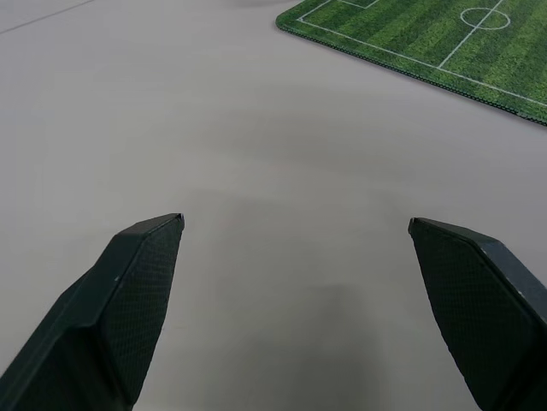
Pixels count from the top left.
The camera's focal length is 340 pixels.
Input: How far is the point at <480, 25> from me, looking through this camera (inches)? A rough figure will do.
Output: The camera is 9 in from the point at <480, 25>.
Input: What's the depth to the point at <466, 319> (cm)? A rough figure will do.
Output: I'd say 7 cm.
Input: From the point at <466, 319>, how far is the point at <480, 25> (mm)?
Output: Roughly 242 mm.
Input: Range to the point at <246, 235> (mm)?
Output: Close to 131 mm.
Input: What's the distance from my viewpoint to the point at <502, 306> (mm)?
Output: It's about 62 mm away.
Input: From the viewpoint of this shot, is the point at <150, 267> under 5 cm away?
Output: no
